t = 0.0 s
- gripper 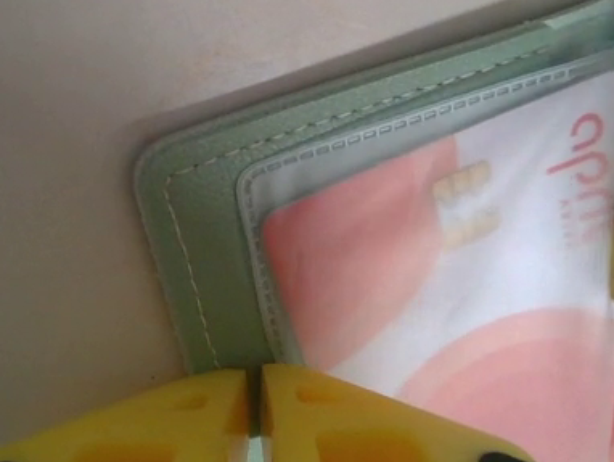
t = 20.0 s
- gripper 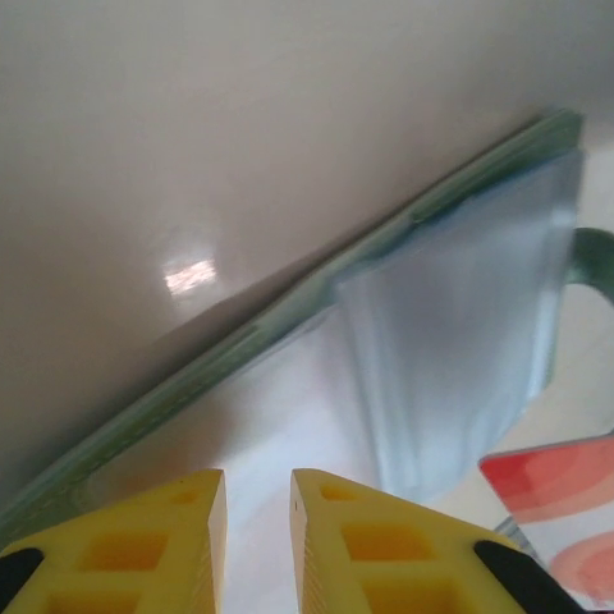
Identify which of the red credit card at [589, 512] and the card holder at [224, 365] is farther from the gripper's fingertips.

The red credit card.

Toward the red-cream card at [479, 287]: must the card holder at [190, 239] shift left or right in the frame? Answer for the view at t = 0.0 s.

Right.

